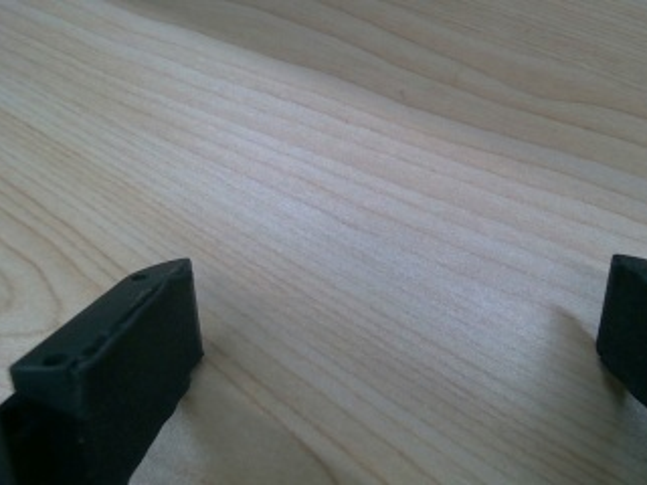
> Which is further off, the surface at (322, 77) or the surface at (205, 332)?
surface at (322, 77)
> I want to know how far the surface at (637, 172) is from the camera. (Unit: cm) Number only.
11.6
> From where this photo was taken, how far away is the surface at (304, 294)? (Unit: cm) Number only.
10.9
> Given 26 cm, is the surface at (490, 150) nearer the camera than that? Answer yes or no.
Yes.
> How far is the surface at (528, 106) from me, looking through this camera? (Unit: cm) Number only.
13.0
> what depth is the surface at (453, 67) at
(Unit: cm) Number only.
13.9
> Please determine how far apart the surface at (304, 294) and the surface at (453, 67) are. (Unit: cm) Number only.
8.9
